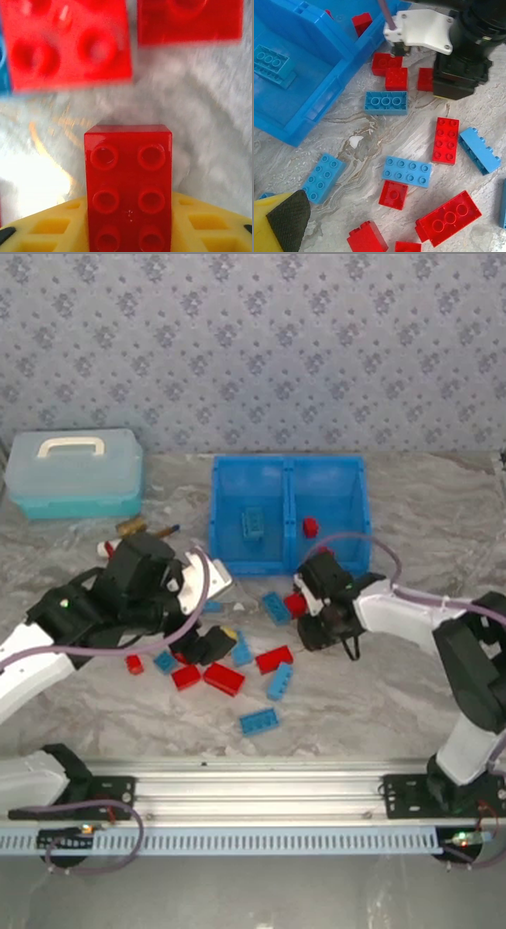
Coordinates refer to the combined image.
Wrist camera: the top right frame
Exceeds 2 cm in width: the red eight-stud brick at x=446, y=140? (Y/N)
Y
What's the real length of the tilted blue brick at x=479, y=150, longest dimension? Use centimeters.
~6.3 cm
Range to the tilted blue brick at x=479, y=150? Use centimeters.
~29.0 cm
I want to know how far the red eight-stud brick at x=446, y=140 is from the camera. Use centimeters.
~30.9 cm
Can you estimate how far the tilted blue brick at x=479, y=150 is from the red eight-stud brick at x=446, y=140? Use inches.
~1.8 in
